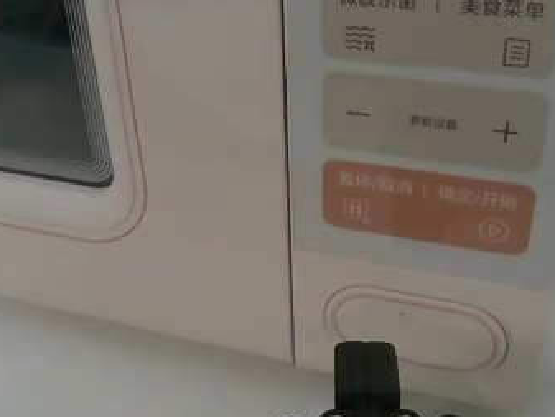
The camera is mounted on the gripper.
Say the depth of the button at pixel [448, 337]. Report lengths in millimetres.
roughly 201 mm
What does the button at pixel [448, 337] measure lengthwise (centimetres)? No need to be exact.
roughly 6 cm
